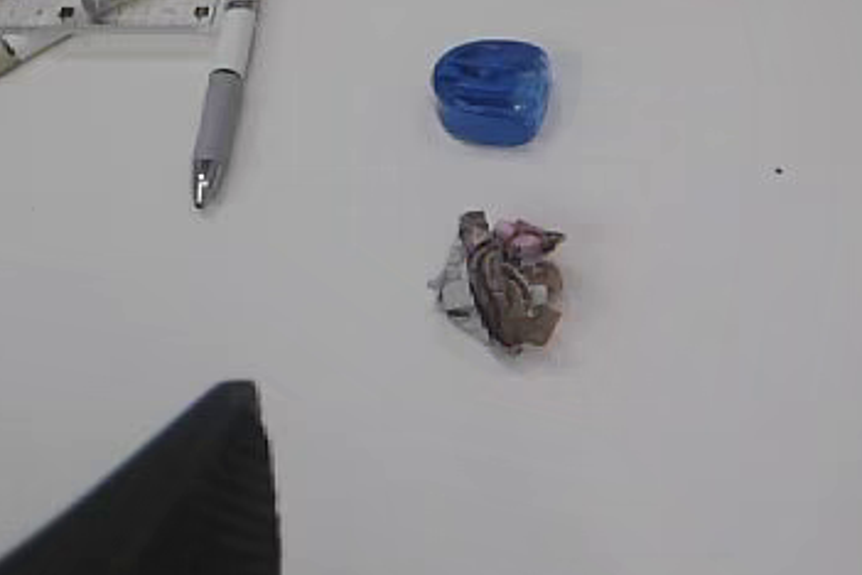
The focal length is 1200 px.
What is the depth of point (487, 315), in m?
0.36
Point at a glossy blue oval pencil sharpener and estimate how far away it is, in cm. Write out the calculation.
Pixel: (492, 82)
Edge pixels: (435, 93), (548, 93)
Span in pixels = 548 − 435 = 113 px
Physical span ≈ 3.9 cm
Distance = focal length × physical span / span in pixels = 1200 × 3.9 / 113 = 41.4 cm
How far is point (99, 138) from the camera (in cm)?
42.9
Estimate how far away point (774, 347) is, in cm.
37.4
